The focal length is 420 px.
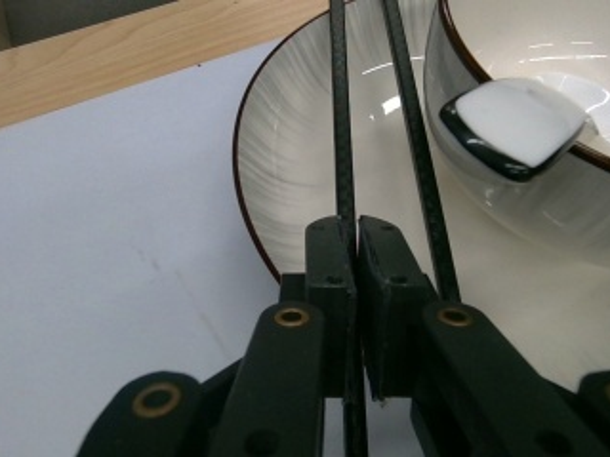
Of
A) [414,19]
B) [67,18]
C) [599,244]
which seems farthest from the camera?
[67,18]

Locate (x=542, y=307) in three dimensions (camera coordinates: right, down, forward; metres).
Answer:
(0.075, 0.025, 0.129)

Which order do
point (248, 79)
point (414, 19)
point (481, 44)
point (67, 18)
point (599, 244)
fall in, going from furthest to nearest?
point (67, 18)
point (248, 79)
point (414, 19)
point (481, 44)
point (599, 244)

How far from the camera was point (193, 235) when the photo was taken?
15.4 centimetres

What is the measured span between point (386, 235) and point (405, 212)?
0.198ft

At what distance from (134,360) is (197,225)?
0.052 meters

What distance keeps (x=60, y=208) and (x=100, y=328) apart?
5.6cm

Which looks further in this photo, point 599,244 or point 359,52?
point 359,52

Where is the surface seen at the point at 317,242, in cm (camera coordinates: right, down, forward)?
(0.3, 0.3, 9.1)

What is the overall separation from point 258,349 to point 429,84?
7.8cm

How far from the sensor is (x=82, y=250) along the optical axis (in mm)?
152

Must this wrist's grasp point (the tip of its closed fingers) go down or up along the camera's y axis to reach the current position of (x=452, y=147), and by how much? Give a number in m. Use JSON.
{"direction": "up", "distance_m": 0.020}

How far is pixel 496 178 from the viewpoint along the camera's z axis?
0.197ft

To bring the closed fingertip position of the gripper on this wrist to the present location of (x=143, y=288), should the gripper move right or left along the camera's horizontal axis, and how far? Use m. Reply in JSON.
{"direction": "left", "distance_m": 0.066}

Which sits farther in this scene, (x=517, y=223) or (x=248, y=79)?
(x=248, y=79)

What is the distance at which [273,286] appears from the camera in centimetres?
14.3

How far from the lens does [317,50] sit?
0.169 metres

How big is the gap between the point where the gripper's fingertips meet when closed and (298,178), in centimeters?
4.7

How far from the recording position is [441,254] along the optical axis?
0.294ft

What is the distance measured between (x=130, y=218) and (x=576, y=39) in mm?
173

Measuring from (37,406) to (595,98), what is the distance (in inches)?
8.16

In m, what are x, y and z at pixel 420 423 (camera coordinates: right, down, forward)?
(0.021, 0.035, 0.074)

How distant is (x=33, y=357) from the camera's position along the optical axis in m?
0.132

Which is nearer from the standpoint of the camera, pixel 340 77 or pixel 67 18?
pixel 340 77

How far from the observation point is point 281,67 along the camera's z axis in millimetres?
158

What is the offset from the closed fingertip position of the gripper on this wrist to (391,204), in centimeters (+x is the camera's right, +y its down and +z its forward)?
(2.1, -1.6, 3.8)

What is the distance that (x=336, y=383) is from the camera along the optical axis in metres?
0.079
